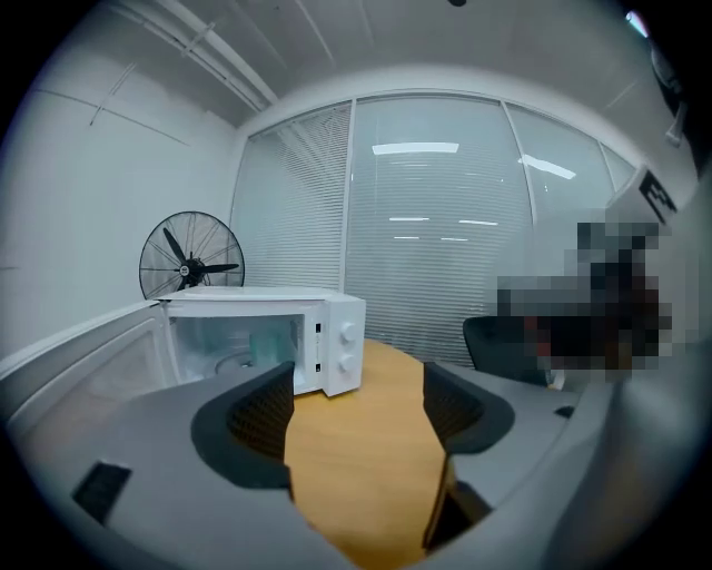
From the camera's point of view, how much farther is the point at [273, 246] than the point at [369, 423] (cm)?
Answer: ~77.7 cm.
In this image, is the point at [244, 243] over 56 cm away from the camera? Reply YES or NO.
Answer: YES.
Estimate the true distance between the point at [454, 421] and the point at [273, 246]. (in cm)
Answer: ~124.0 cm.
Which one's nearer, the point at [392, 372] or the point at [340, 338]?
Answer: The point at [340, 338].
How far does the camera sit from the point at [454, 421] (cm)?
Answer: ~7.0 cm.
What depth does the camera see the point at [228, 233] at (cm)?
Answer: ~91.8 cm.
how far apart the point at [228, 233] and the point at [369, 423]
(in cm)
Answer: ~124.4 cm.
